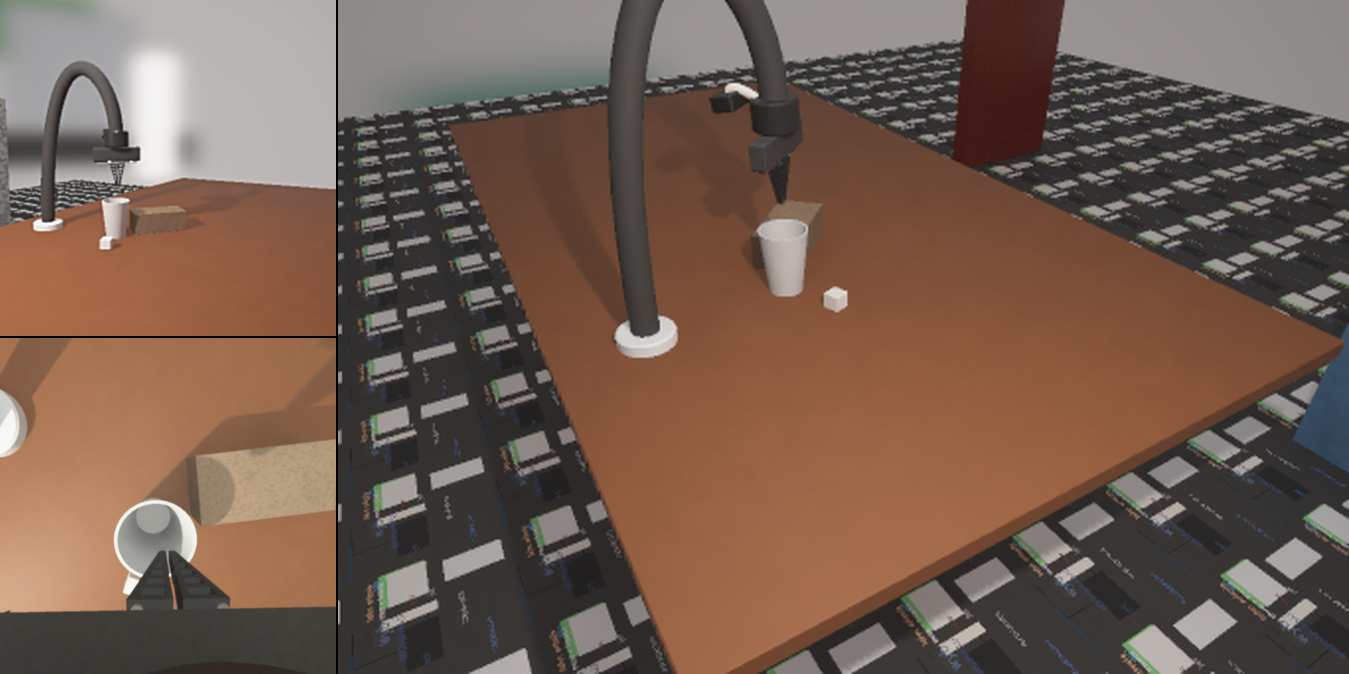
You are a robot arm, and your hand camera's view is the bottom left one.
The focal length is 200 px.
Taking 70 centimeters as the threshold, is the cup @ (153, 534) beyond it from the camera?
No

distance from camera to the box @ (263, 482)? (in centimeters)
The box @ (263, 482) is at a depth of 24.6 centimeters.

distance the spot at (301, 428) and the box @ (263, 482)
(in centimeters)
The segment joining the spot at (301, 428) and the box @ (263, 482) has a length of 13.1 centimeters.

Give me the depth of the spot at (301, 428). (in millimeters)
Measured from the camera, the spot at (301, 428) is 304 millimeters away.

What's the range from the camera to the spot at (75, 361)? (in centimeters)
The spot at (75, 361) appears at a camera distance of 25.7 centimeters.

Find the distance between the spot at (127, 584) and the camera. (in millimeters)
The spot at (127, 584) has a depth from the camera of 289 millimeters.

